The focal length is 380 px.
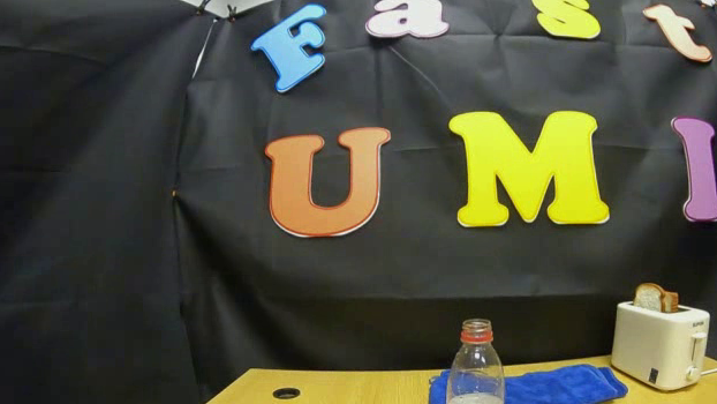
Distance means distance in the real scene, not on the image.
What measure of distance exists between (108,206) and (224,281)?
0.351 meters

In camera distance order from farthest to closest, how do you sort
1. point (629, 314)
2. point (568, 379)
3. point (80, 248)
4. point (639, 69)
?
point (639, 69), point (80, 248), point (629, 314), point (568, 379)

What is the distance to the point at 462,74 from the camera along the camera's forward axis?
80.4 centimetres

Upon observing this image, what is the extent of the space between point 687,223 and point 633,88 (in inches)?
15.63

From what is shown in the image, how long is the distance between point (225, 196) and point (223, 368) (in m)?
0.474

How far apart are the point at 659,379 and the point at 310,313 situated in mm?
723

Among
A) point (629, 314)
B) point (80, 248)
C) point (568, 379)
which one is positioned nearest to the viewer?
point (568, 379)

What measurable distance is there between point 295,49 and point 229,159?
1.310 ft

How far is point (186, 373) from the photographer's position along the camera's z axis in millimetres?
726

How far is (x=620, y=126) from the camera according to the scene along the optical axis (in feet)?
2.241

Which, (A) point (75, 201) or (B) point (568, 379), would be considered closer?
(B) point (568, 379)

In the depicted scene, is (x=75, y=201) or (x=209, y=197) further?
(x=209, y=197)

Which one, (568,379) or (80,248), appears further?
(80,248)

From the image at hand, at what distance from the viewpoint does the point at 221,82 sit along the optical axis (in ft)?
3.108

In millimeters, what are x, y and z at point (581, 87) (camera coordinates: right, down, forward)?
(514, -352, 731)

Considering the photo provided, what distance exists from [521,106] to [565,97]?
0.395 ft

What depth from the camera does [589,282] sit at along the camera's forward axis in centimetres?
63.1

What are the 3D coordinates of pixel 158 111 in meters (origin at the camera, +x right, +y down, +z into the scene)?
(-0.514, -0.300, 0.837)

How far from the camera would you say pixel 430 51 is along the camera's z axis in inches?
33.04

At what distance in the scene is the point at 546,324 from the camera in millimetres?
643

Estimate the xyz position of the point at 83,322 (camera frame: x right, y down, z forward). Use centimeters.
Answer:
(-58.6, 23.5, 57.0)

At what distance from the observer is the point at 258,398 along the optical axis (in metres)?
0.540

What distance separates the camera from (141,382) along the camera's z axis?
2.049 ft
